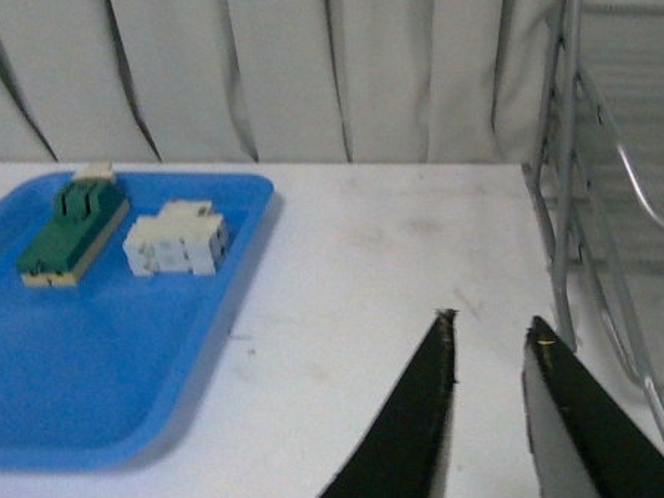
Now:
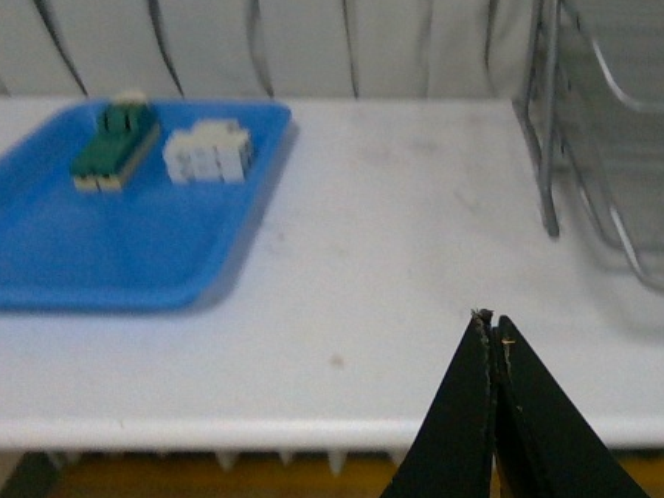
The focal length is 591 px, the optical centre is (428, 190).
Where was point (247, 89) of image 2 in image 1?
[229, 153]
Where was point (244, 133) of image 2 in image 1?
[216, 218]
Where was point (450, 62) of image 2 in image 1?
[452, 127]
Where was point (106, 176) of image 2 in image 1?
[58, 273]
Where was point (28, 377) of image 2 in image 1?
out of view
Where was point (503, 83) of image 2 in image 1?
[512, 147]
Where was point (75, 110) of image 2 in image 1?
[36, 186]
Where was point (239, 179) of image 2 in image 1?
[210, 273]
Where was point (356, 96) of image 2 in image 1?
[349, 161]
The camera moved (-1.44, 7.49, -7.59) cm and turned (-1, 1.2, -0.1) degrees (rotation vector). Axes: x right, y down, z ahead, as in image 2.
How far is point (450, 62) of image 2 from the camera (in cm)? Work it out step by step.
In image 1: (452, 127)
Lens distortion: small
Corrected for the turn = (452, 127) rotated by (1, -1.2, 0.1) degrees = (440, 117)
Shift in y = 117 - 62 = 55 px
Pixels from centre = 117 - 190 = -73 px
Depth = (focal length × move down - pixels from centre × move ahead) / shift = (591 × 7.49 - (-73) × (-7.59)) / 55 = (4426.59 - 554.07) / 55 = 3872.52 / 55 = 70.4 cm
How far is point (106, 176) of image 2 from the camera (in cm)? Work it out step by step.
In image 1: (58, 273)
Lens distortion: small
Corrected for the turn = (58, 273) rotated by (1, -1.2, 0.1) degrees = (41, 263)
Shift in y = 263 - 176 = 87 px
Pixels from centre = 263 - 190 = 73 px
Depth = (focal length × move down - pixels from centre × move ahead) / shift = (591 × 7.49 - 73 × (-7.59)) / 87 = (4426.59 - (-554.07)) / 87 = 4980.66 / 87 = 57.2 cm
